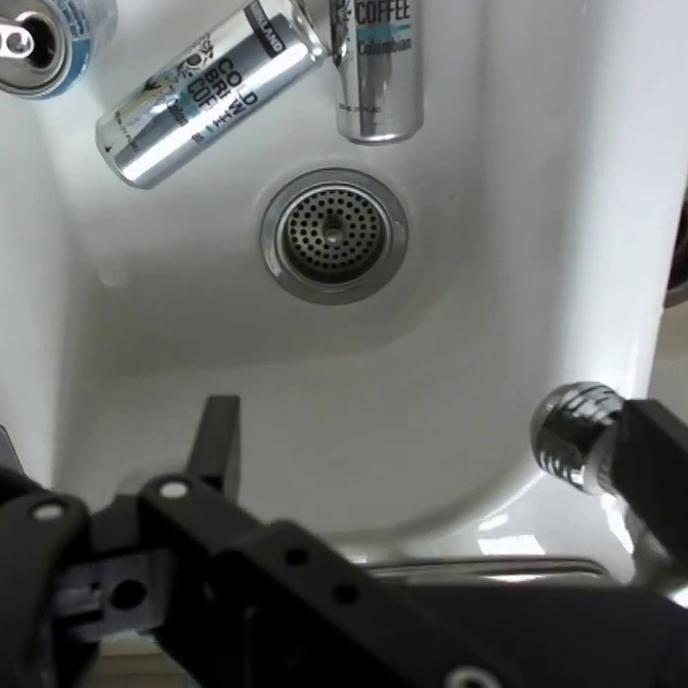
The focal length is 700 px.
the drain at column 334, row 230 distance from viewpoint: 55 cm.
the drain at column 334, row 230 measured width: 11 cm.
